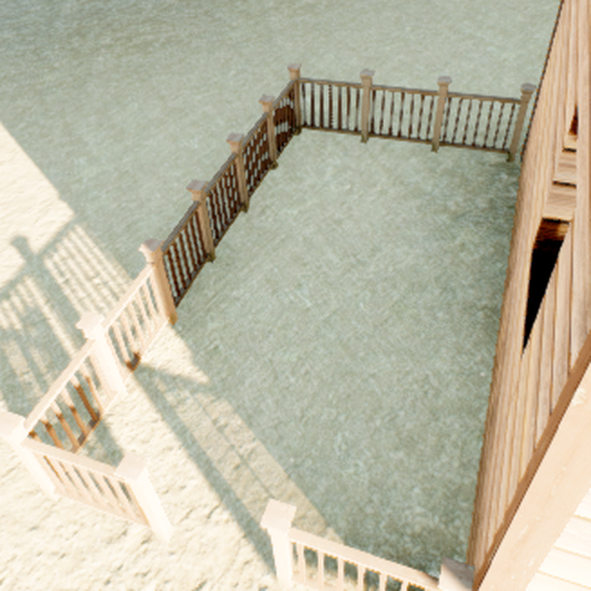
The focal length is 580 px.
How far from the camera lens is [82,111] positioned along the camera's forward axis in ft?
31.2

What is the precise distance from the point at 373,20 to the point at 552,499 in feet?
37.7

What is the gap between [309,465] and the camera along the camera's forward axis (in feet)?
15.6

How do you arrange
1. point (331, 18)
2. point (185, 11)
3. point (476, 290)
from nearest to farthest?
point (476, 290) < point (331, 18) < point (185, 11)

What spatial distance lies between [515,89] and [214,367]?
6964 millimetres

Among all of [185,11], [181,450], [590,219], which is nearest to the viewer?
[590,219]

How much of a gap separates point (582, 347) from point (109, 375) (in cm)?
409

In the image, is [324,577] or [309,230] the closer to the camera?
[324,577]

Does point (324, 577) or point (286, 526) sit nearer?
point (286, 526)

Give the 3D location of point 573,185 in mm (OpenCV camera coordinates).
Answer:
(1788, -714, 3792)

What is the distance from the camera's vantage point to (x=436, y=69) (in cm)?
997

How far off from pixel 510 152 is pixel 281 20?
658 centimetres

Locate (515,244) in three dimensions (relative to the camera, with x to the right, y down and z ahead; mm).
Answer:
(2158, -503, 5771)

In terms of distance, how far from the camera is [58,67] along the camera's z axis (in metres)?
10.9

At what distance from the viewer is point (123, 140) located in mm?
8754

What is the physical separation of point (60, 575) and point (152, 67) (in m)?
9.07

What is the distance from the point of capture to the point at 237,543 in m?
4.33

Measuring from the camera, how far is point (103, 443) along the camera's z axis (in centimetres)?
498

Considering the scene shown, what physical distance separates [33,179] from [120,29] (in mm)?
5743

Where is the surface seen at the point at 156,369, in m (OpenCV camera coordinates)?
(-1.35, 0.71, 5.54)

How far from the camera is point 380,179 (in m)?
7.67

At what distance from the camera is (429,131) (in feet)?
26.0

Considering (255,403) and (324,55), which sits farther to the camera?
(324,55)
